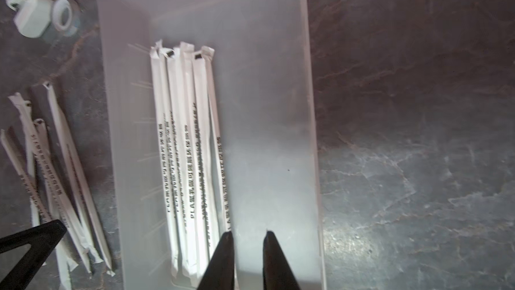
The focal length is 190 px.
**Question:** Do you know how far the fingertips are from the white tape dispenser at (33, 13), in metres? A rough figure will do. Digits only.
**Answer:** 0.38

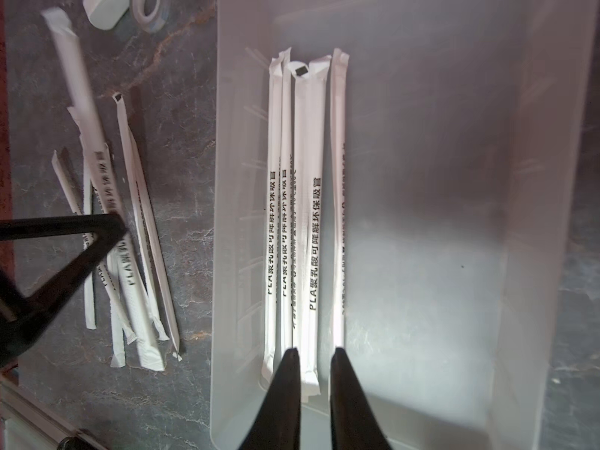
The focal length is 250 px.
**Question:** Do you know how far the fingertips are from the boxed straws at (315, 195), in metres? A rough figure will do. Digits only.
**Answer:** 0.11

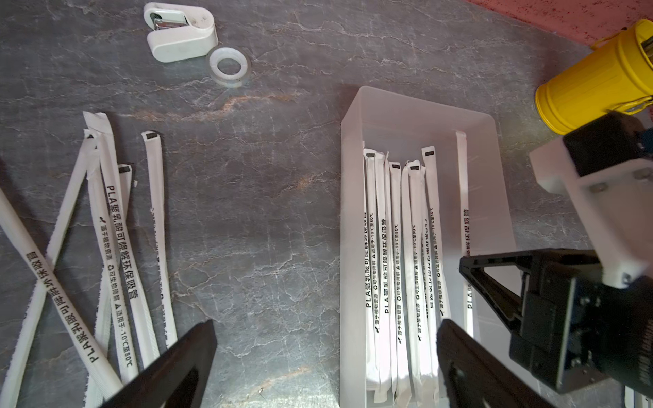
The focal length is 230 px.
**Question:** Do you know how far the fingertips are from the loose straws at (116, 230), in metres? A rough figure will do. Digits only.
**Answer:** 0.20

